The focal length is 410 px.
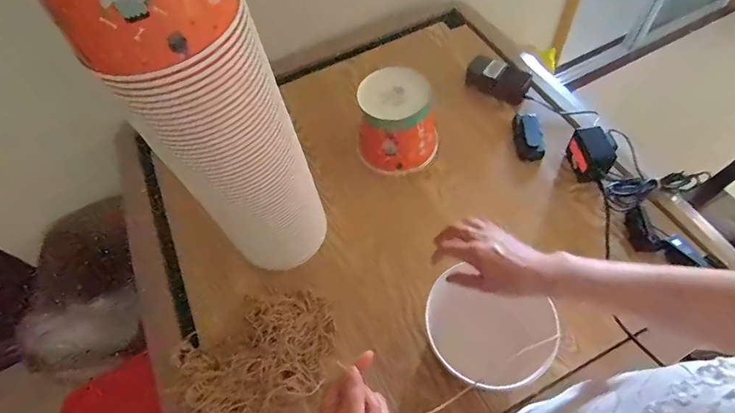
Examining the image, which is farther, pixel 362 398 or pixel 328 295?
pixel 328 295

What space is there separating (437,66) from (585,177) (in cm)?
42.0

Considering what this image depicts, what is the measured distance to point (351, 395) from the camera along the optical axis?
1.124 feet

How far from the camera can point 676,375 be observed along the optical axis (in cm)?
29.6

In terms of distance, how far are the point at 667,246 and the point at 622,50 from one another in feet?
5.930

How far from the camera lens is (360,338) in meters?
0.652

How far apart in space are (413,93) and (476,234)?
378mm

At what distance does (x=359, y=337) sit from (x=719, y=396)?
46.6 centimetres

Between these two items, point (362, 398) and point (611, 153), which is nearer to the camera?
point (362, 398)

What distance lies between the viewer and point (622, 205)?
2.340 ft

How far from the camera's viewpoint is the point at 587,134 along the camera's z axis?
74.2cm

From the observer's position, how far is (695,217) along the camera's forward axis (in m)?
0.721

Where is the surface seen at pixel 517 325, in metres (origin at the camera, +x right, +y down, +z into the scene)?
(0.216, 0.172, 0.593)

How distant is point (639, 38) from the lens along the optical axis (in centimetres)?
196.2

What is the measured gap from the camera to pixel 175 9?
33.4cm

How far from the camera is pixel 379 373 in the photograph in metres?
0.623

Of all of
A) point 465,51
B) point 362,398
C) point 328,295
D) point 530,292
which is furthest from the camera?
point 465,51

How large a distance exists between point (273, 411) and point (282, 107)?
41.9 centimetres

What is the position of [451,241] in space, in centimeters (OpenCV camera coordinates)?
(9.8, 4.0, 47.6)

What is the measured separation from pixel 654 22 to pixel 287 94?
1871 millimetres

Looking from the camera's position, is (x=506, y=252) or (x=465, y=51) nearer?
(x=506, y=252)

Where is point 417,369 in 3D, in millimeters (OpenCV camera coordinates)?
(75, 245, 621)

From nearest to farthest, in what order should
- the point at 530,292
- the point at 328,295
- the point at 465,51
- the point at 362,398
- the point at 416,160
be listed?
1. the point at 362,398
2. the point at 530,292
3. the point at 328,295
4. the point at 416,160
5. the point at 465,51
